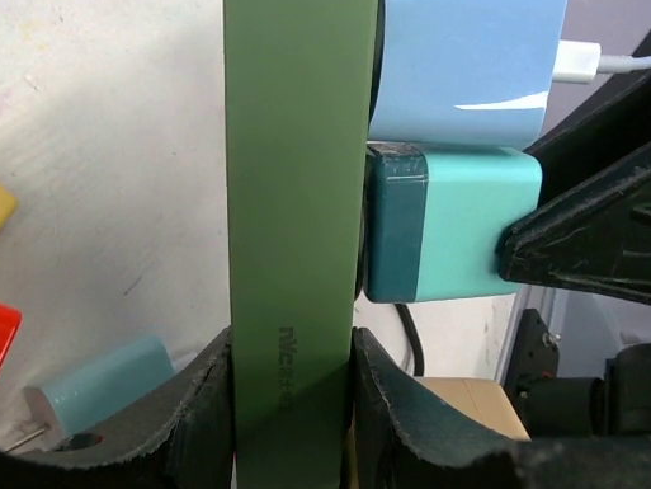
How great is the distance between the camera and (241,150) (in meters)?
0.098

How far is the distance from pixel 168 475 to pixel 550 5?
116 mm

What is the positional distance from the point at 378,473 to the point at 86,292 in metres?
0.153

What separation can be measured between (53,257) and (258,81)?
0.133 metres

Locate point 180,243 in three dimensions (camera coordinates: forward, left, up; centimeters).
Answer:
(22.6, 6.6, 0.1)

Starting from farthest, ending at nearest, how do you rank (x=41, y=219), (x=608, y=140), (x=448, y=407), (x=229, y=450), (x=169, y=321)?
1. (x=169, y=321)
2. (x=41, y=219)
3. (x=608, y=140)
4. (x=229, y=450)
5. (x=448, y=407)

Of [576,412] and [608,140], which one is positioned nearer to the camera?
[608,140]

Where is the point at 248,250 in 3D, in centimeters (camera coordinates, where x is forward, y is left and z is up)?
(10.3, 1.6, -0.1)

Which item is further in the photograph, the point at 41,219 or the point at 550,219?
the point at 41,219

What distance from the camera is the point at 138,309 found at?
8.10 inches

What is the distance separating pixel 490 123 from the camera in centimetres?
11.6

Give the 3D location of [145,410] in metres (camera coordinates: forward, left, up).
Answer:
(0.086, 0.031, -0.029)

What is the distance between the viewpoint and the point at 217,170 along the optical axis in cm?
24.9

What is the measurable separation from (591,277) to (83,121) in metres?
0.196

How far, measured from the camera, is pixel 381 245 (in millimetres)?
127

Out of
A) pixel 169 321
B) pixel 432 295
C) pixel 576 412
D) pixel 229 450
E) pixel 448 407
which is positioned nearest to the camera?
pixel 448 407

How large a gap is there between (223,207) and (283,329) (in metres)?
0.147

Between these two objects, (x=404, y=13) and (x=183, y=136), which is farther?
(x=183, y=136)

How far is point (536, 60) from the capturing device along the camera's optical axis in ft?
0.365

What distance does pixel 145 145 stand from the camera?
0.223m

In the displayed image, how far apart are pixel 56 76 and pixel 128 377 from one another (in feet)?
0.408

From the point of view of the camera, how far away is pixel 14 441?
6.48 inches

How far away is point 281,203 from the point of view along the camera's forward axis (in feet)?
0.336
